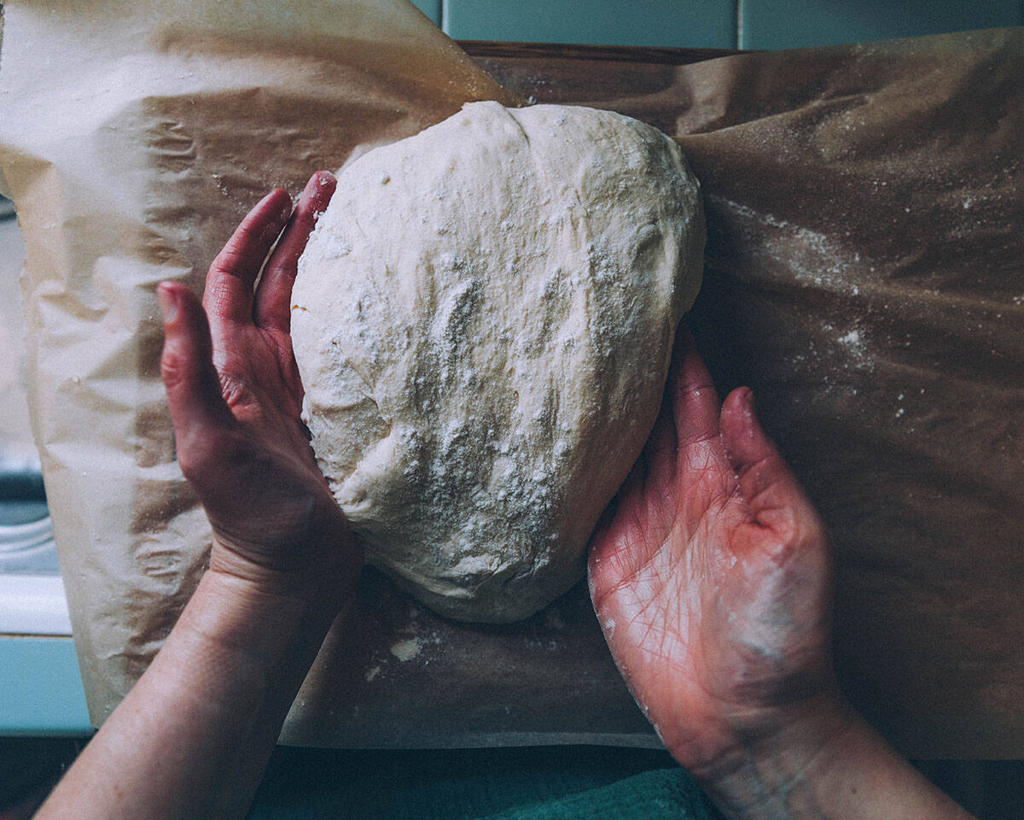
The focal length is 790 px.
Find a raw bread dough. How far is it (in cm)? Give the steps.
Position in the image: (492, 340)
Edges: (423, 599), (558, 107)
Span in the image = sqrt((558 - 423)^2 + (599 - 107)^2) = 510 px
Real span ≈ 21.0 cm
Depth = focal length * real span / span in the image = 790 * 21.0 / 510 = 32.5 cm
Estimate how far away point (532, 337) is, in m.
0.32
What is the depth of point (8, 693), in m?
0.41
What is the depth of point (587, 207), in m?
0.33
